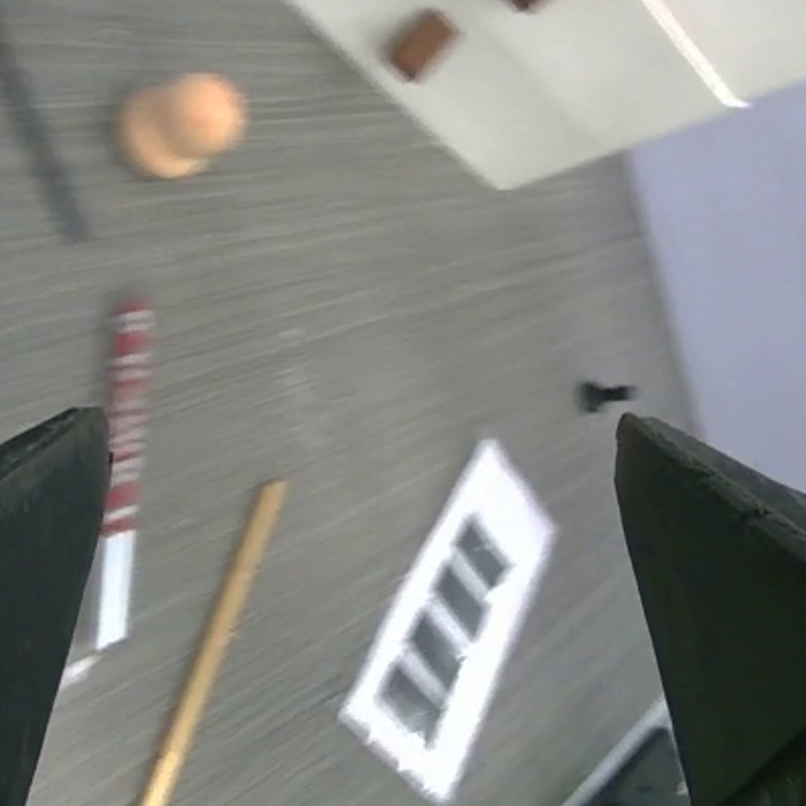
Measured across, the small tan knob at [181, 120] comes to 36 mm.
